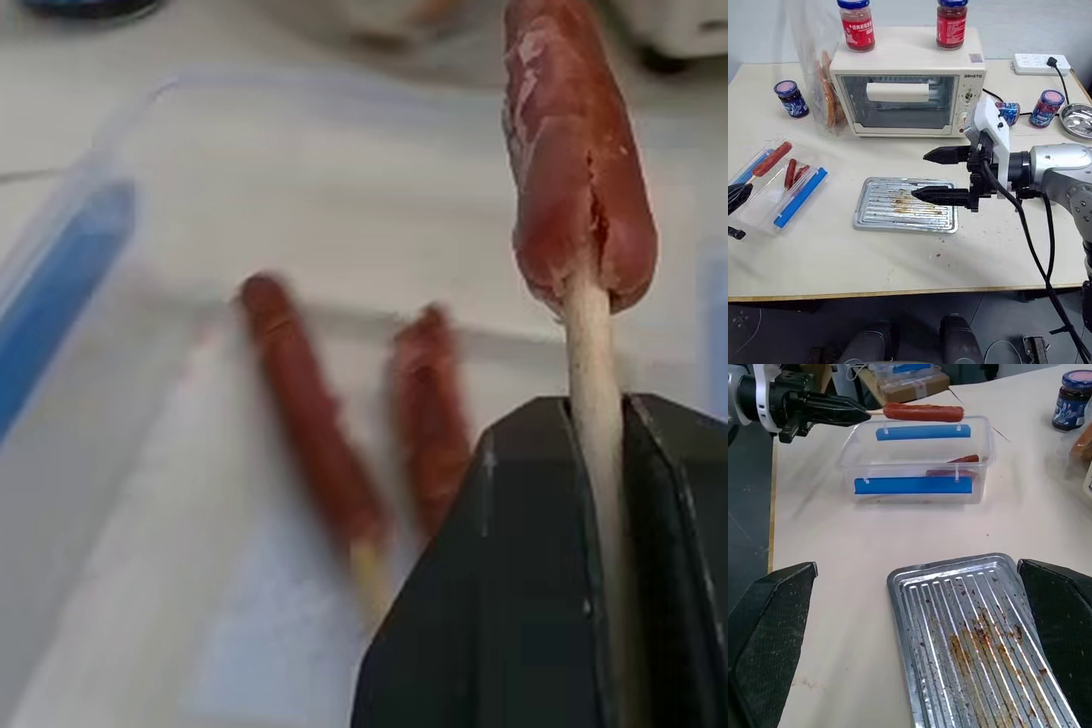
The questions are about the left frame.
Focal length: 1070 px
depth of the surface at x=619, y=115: 0.135 m
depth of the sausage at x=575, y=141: 0.125 m
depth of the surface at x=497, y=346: 0.261 m
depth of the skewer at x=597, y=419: 0.090 m
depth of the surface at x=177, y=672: 0.207 m
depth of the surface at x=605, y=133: 0.128 m
